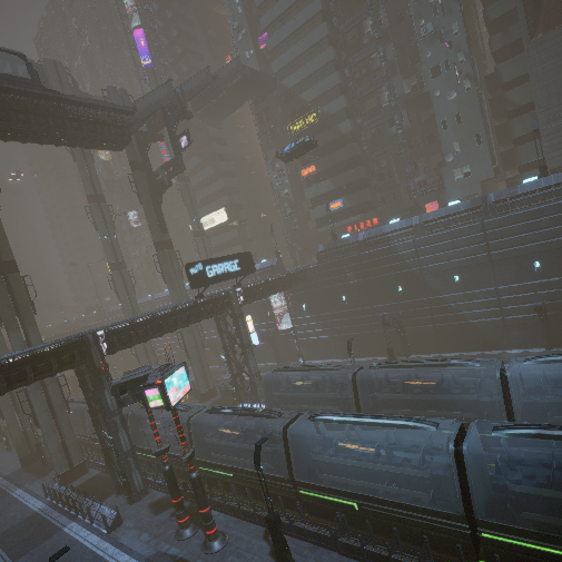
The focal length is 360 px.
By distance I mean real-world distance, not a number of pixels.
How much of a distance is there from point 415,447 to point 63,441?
1088 inches

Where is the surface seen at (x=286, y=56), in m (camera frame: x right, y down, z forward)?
(0.68, -30.37, 50.76)

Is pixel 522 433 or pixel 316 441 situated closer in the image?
pixel 522 433

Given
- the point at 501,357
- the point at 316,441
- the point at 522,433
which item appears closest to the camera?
the point at 522,433

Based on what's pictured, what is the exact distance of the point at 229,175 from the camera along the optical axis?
66649 millimetres

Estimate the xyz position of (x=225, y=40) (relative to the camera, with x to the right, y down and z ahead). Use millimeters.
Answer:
(-10938, -46461, 72479)

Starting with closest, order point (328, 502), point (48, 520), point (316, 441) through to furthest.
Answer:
1. point (328, 502)
2. point (316, 441)
3. point (48, 520)

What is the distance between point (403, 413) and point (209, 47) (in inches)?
2851

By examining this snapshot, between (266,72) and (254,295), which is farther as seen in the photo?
(266,72)

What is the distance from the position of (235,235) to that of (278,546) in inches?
2154

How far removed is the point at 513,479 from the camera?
1222 centimetres

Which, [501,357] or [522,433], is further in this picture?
[501,357]

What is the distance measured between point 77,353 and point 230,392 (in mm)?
21582

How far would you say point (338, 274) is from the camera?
41.3m

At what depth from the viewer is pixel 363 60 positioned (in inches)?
1894

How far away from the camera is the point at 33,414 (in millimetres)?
27760

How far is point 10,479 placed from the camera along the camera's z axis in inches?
1289

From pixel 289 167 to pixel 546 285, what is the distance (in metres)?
38.2

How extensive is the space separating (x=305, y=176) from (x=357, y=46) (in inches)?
663

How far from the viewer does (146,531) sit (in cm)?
1977

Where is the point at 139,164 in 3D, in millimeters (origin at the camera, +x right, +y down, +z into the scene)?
(-15634, -12747, 39860)

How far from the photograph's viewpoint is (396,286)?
124 feet

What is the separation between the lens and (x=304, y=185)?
56183 millimetres
